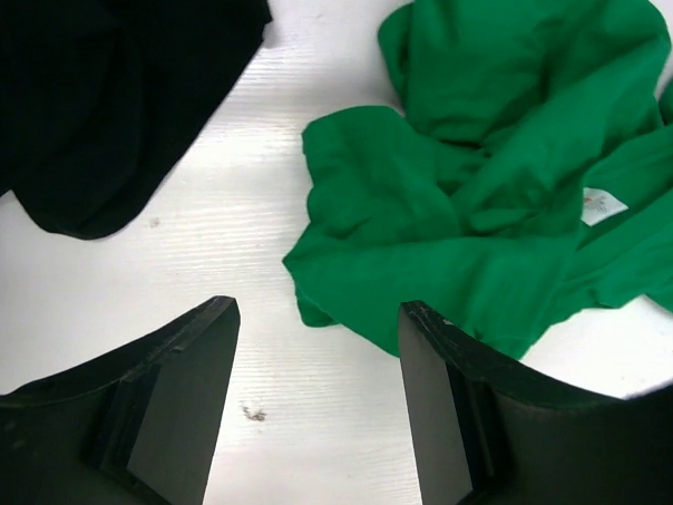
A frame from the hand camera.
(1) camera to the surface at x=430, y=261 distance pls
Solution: Estimated at 231 mm.
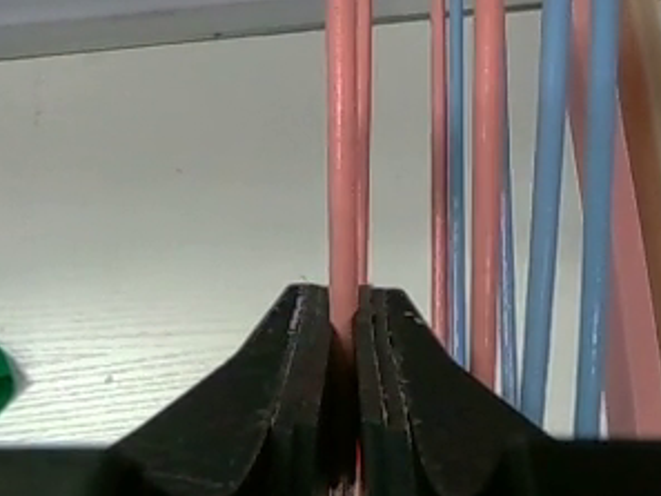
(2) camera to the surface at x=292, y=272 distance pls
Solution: Estimated at 522 mm.
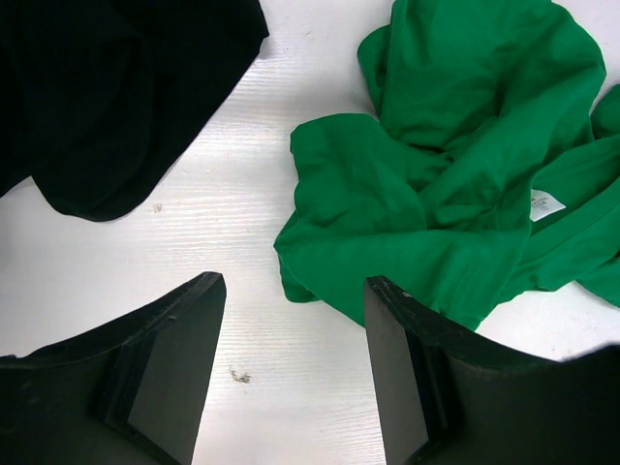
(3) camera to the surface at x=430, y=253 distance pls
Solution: Estimated at 229 mm.
